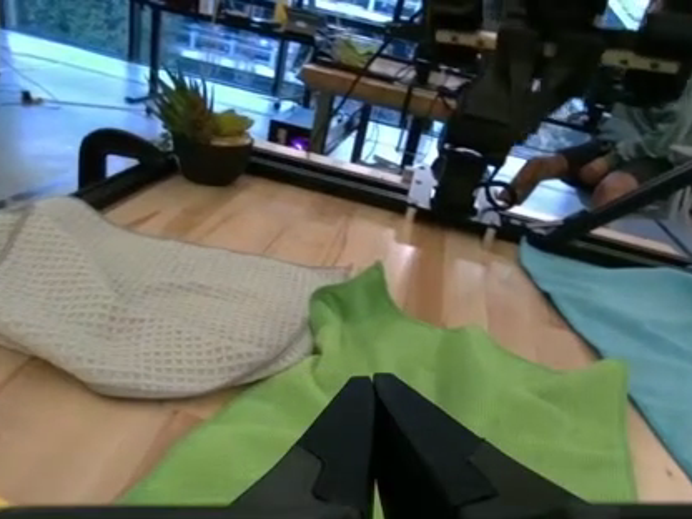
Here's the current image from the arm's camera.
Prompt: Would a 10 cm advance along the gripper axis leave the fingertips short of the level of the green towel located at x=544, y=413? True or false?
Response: True

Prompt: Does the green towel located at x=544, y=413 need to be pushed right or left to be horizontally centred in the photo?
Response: Left

